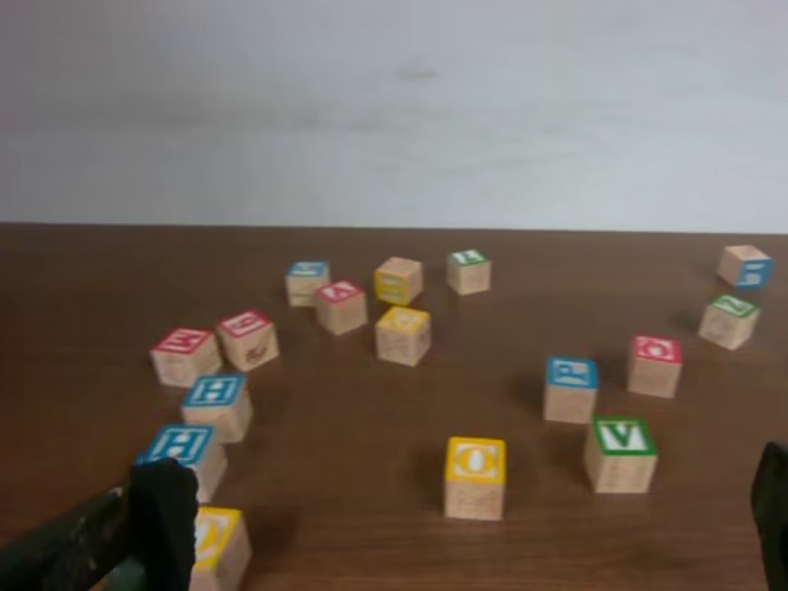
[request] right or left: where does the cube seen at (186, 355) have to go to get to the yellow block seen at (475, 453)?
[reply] right
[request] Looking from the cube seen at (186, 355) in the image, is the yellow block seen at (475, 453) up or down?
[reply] down
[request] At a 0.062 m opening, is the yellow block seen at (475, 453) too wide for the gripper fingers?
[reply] no
